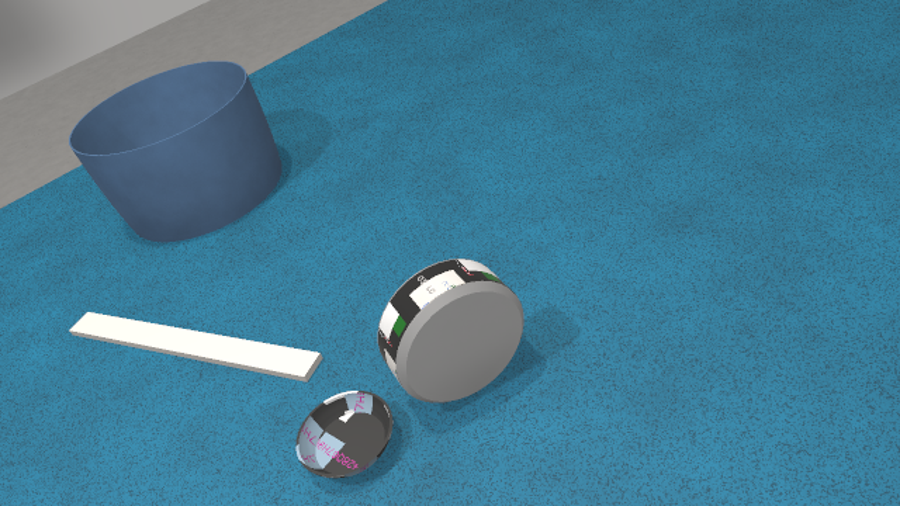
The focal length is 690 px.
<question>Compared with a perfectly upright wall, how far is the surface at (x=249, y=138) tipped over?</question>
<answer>2 deg</answer>
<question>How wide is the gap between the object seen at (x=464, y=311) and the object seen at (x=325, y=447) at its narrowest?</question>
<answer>17 mm</answer>
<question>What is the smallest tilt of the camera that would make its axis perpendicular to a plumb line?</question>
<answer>38 deg</answer>
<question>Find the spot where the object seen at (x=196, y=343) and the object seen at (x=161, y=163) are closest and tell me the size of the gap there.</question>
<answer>96 mm</answer>
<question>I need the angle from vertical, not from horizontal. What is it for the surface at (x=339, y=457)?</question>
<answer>90 deg</answer>
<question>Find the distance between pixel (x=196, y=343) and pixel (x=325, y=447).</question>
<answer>161 mm</answer>
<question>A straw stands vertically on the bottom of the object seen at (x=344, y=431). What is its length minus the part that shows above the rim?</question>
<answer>11 mm</answer>
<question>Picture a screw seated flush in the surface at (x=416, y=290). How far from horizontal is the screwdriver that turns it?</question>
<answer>75 deg</answer>
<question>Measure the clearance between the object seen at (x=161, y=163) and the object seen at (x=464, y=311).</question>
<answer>291 mm</answer>
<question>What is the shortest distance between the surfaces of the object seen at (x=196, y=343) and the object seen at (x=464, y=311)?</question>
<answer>77 mm</answer>
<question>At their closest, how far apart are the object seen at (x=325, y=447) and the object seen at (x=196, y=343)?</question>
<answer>40 mm</answer>
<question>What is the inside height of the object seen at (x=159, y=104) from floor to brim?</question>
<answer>99 mm</answer>
